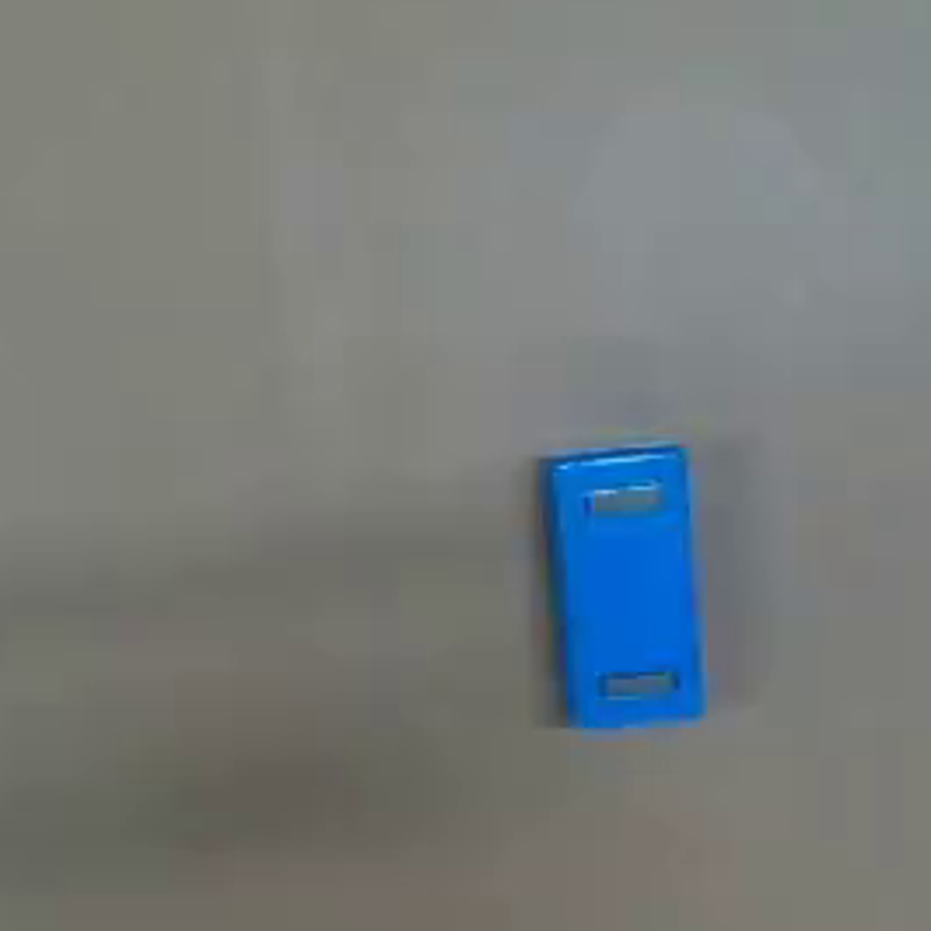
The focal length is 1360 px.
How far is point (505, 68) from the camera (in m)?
0.514
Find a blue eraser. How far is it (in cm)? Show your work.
Position in the image: (621, 537)
Edge pixels: (613, 448), (636, 724)
Size in pixels = √((636 - 613)² + (724 - 448)²) = 277 px
Actual size ≈ 10.7 cm
Depth = focal length × actual size / size in pixels = 1360 × 10.7 / 277 = 52.5 cm
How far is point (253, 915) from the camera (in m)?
0.585
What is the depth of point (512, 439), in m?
0.541
